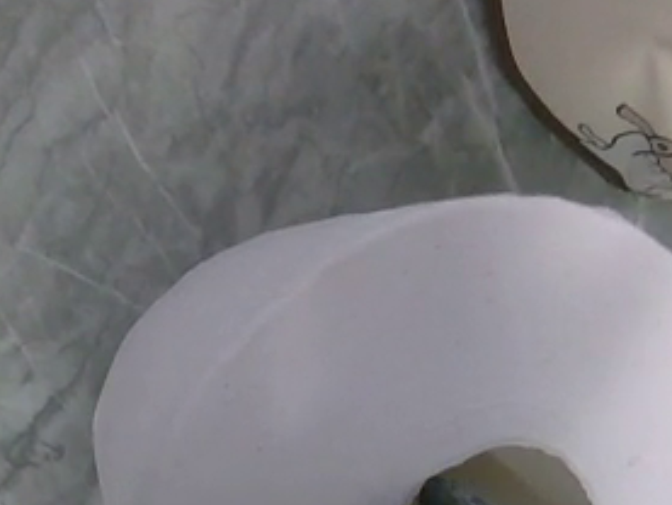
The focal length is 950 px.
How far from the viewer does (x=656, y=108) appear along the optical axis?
0.215m

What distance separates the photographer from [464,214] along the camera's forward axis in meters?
0.146

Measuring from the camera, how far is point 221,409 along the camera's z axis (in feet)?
0.440

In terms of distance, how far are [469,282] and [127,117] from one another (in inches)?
4.57

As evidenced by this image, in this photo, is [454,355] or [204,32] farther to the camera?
[204,32]

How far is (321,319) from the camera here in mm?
139

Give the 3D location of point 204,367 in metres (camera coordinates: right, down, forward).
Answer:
(-0.019, 0.017, 0.136)

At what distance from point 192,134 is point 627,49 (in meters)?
0.099

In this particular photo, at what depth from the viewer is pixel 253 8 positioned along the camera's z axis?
0.241 metres

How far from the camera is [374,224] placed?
0.147 metres

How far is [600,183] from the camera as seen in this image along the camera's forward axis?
27.0 centimetres

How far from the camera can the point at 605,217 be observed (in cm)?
15.4

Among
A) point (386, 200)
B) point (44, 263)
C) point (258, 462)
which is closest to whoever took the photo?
point (258, 462)

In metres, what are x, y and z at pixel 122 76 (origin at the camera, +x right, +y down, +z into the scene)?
(-0.051, -0.042, 0.231)

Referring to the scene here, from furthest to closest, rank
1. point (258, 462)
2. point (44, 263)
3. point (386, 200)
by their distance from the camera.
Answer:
point (386, 200) > point (44, 263) > point (258, 462)

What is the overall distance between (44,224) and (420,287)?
0.379 feet

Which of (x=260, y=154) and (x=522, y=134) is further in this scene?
(x=522, y=134)

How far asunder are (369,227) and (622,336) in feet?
0.142

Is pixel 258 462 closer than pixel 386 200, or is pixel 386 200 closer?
pixel 258 462

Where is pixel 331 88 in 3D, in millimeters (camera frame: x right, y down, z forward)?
(-2, -40, 247)

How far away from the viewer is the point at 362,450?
14.1 centimetres

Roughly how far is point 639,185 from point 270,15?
10.2cm

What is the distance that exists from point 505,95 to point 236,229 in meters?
0.080
